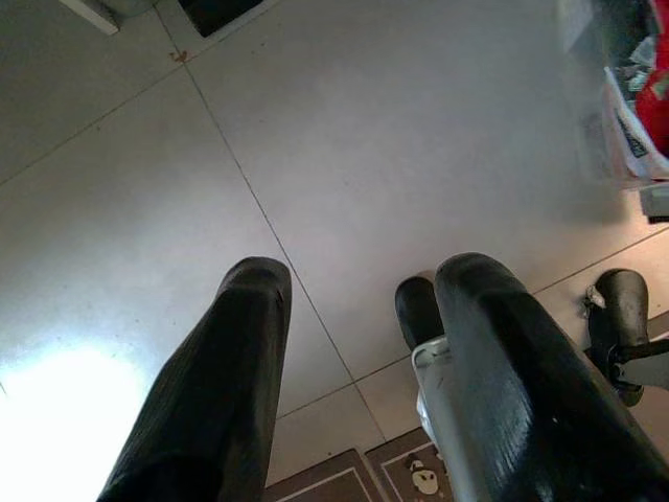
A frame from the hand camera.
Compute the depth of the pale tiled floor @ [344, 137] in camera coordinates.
about 655 mm

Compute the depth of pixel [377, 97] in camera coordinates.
about 646 mm

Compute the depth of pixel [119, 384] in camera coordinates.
about 735 mm

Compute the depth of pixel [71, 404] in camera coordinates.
about 752 mm

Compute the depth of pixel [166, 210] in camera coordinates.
about 701 mm

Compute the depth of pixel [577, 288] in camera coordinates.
about 624 mm

